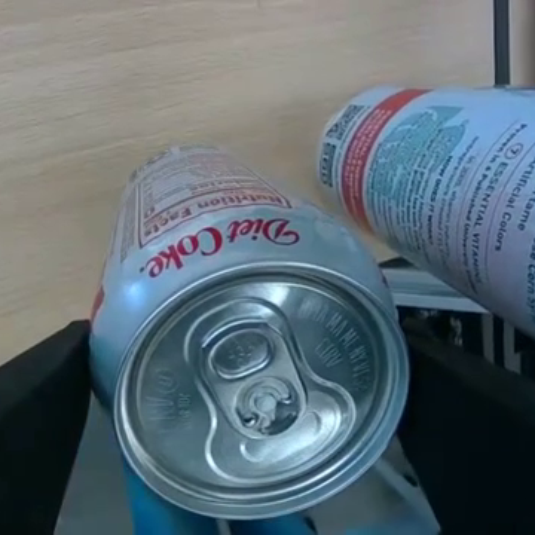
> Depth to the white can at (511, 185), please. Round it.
10cm
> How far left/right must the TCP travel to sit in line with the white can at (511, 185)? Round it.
right: 5cm
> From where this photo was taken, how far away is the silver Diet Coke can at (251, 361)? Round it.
9cm
